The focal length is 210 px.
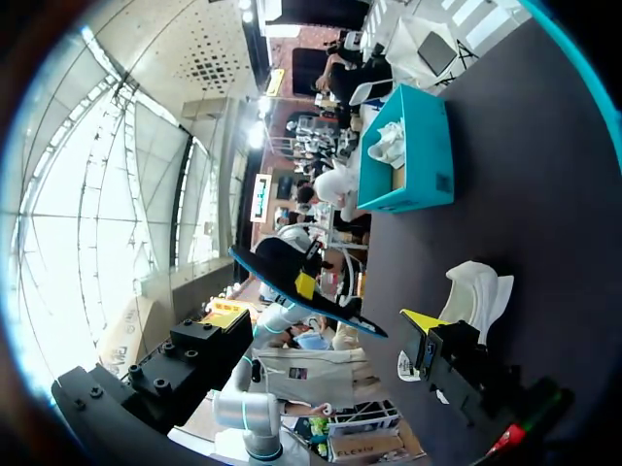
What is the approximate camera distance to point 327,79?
60.15 inches

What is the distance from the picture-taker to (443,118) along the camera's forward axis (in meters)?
0.395

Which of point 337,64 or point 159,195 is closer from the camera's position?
point 337,64

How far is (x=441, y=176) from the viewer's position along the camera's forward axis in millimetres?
395

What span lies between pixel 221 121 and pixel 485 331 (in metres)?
6.823

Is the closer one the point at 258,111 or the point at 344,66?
the point at 344,66

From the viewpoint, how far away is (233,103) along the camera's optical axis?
466.0 cm

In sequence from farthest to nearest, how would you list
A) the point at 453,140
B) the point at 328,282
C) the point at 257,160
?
the point at 257,160 → the point at 328,282 → the point at 453,140

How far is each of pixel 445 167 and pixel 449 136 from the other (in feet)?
0.319

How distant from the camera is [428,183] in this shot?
39.1 cm

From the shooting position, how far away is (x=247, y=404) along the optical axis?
0.365 m

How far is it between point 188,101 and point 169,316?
606.2 centimetres

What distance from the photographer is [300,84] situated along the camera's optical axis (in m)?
4.648

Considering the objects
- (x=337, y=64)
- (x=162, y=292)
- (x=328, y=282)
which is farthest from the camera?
(x=162, y=292)

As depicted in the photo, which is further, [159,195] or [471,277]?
[159,195]

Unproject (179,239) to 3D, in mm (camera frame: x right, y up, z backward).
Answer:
(-4217, -10, -4840)

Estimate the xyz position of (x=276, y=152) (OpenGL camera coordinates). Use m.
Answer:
(-1.644, 2.915, -6.368)

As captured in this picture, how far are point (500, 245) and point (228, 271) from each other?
747.4 cm

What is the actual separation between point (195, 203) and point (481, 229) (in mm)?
6695

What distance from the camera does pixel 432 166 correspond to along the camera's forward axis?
39.1cm

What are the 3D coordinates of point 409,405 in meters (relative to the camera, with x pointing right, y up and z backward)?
(0.248, -0.489, -0.413)

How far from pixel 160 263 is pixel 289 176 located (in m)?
4.888

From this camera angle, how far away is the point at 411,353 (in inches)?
3.46
